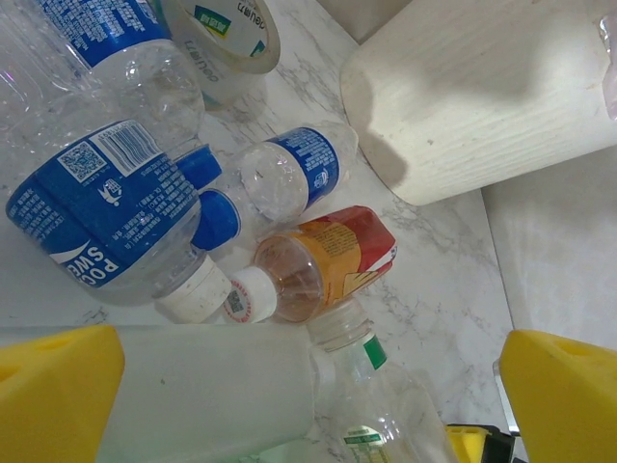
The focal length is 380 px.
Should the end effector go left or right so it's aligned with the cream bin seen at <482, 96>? Right, no doubt.
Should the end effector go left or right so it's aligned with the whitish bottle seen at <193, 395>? Left, no doubt.
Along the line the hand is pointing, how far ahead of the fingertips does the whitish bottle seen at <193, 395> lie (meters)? 0.023 meters in the pointing direction.
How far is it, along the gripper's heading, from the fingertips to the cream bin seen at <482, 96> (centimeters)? 28.7 centimeters along the approach axis.
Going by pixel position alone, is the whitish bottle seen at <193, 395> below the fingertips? Yes.
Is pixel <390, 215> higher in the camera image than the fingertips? Yes.
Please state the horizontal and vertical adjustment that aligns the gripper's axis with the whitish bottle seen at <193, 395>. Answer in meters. The gripper should go 0.044 meters to the left and 0.051 meters down.
